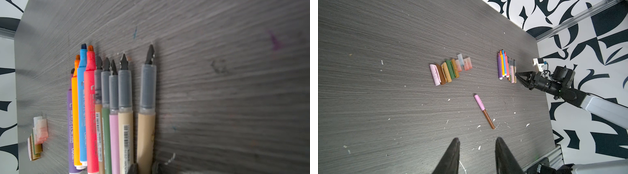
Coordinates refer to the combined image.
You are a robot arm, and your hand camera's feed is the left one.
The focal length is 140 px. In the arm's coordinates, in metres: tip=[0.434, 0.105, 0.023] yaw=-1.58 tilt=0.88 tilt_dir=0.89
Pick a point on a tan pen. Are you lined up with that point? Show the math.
Tan pen: pixel (146, 134)
Spot straight below the gripper: (145, 170)
Gap right in the picture ≈ 0.003 m
Gap up in the picture ≈ 0.023 m
Picture right, in the arm's axes = (cos(yaw), sin(yaw)) = (cos(-1.58), sin(-1.58)) = (-0.009, -1.000)
Picture up, in the arm's axes = (-sin(yaw), cos(yaw)) = (1.000, -0.009)
Move = gap right × picture right + gap up × picture up = 0.003 × (-0.009, -1.000) + 0.023 × (1.000, -0.009) = (0.023, -0.003) m
Target = tip + move = (0.434, 0.105) + (0.023, -0.003) = (0.457, 0.102) m
Length of the move = √(0.023² + (-0.003)²) = 0.023 m
Lined up (within 0.02 m)? 0.023 ≥ 0.02, so no
